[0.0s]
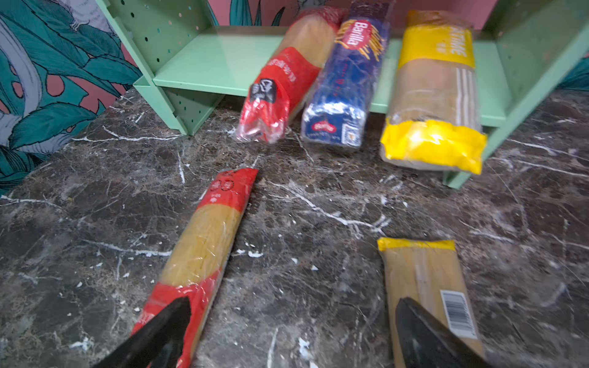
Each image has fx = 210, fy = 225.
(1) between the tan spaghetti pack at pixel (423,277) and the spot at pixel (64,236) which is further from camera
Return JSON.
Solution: {"estimate": "spot at pixel (64,236)"}
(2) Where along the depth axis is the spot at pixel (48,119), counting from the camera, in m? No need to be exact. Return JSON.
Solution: {"estimate_m": 0.50}
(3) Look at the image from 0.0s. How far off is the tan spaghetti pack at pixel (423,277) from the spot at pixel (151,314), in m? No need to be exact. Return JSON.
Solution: {"estimate_m": 0.31}
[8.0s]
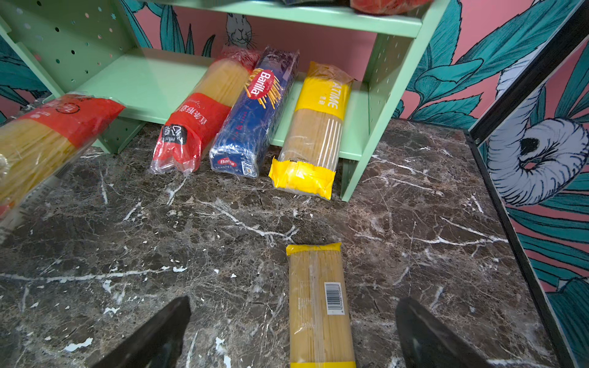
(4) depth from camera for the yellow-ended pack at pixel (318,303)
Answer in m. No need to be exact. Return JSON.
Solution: {"estimate_m": 0.28}
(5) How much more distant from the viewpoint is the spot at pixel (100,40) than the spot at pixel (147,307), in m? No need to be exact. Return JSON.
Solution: {"estimate_m": 0.09}
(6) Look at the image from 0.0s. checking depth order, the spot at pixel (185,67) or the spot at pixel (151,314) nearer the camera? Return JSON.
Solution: {"estimate": "spot at pixel (151,314)"}
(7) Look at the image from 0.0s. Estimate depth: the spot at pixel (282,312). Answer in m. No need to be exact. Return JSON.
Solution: {"estimate_m": 0.25}
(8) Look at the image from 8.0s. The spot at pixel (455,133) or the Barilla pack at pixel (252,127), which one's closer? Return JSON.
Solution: {"estimate": "Barilla pack at pixel (252,127)"}
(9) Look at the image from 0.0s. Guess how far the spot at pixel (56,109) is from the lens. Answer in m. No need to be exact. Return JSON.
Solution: {"estimate_m": 0.51}
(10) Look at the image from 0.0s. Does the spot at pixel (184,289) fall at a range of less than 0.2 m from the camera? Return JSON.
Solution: {"estimate": false}
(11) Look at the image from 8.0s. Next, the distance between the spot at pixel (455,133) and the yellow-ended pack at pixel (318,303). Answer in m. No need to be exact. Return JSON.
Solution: {"estimate_m": 0.54}
